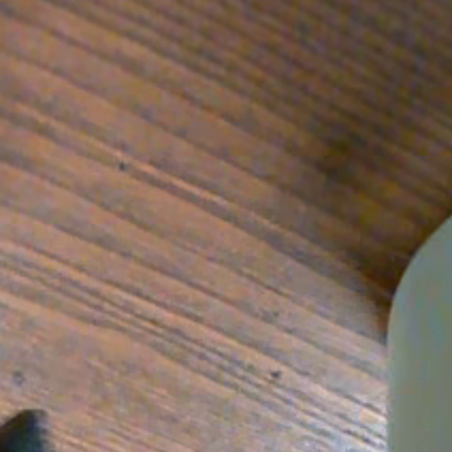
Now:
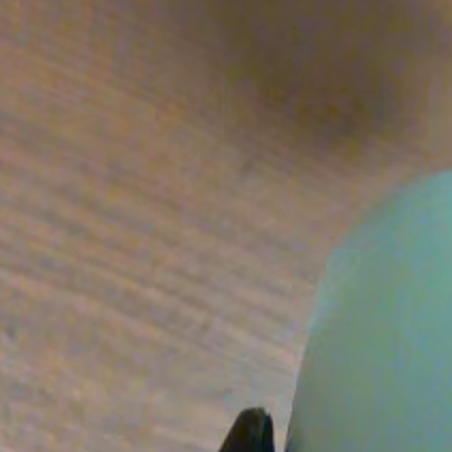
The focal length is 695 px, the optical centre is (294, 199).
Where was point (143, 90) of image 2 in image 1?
[202, 61]
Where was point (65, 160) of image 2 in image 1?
[94, 153]
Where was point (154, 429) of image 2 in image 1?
out of view
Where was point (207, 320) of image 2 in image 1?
[275, 370]
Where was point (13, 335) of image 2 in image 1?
[21, 381]
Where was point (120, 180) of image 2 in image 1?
[167, 181]
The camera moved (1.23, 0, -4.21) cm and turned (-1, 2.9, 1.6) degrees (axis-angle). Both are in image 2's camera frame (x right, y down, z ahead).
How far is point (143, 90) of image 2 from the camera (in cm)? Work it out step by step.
Match in image 1: (202, 61)
Lens distortion: small
Without the rotation = (202, 61) rotated by (1, -2.9, -1.6) degrees = (161, 50)
Parallax in y = 50 - 90 = -40 px
Pixels from centre = 50 - 199 = -149 px
Depth = (focal length * move down - pixels from centre * move ahead) / parallax = (695 * 0 - (-149) * (-4.21)) / (-40) = (0 - 627.29) / (-40) = -627.29 / (-40) = 15.7 cm
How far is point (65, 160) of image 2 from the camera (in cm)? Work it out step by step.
Match in image 1: (94, 153)
Lens distortion: small
Without the rotation = (94, 153) rotated by (1, -2.9, -1.6) degrees = (54, 146)
Parallax in y = 146 - 160 = -14 px
Pixels from centre = 146 - 199 = -53 px
Depth = (focal length * move down - pixels from centre * move ahead) / parallax = (695 * 0 - (-53) * (-4.21)) / (-14) = (0 - 223.13) / (-14) = -223.13 / (-14) = 15.9 cm
